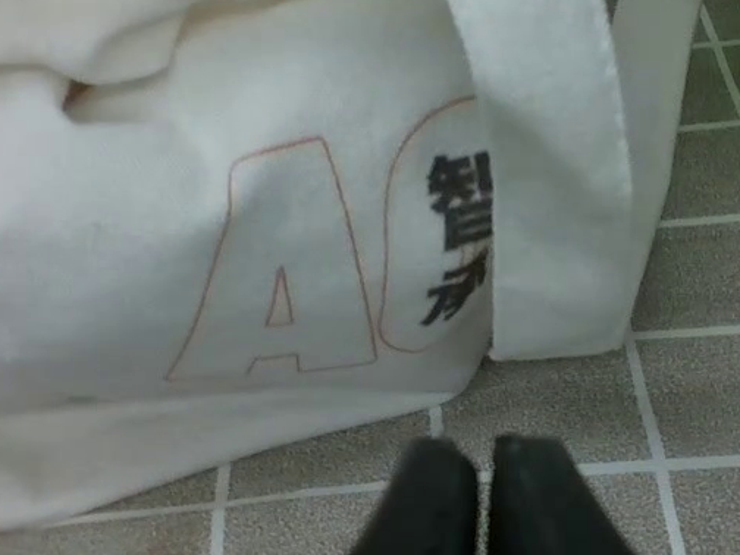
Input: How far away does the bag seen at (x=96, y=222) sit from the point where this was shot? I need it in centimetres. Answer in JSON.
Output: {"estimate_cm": 22.8}
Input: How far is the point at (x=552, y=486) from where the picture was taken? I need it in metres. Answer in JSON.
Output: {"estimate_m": 0.103}
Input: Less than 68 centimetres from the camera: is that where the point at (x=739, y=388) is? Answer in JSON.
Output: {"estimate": true}
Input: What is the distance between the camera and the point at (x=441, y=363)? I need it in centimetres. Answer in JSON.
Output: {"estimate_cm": 29.6}
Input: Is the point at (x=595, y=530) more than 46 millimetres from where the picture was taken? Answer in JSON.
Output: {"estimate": true}
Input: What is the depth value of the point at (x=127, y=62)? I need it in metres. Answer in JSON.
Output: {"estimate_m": 0.219}
